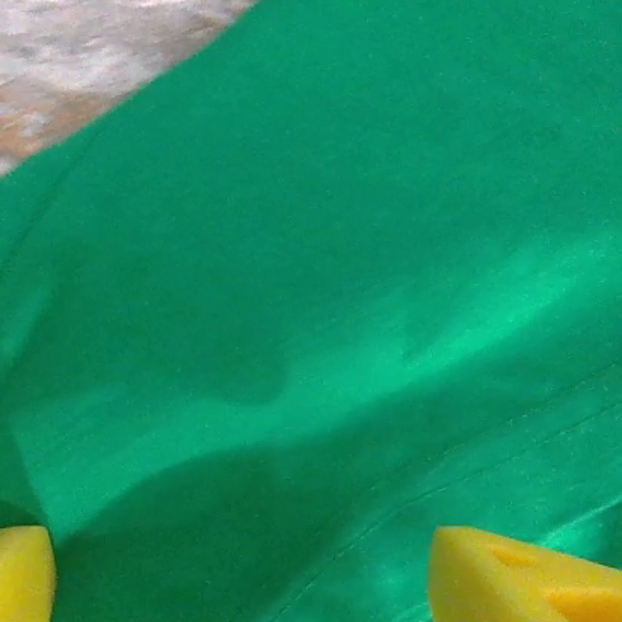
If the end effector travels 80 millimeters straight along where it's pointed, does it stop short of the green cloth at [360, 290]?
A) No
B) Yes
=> A
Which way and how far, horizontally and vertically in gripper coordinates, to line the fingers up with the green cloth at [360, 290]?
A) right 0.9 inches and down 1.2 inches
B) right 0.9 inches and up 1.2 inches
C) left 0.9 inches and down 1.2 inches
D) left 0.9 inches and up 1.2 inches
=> B
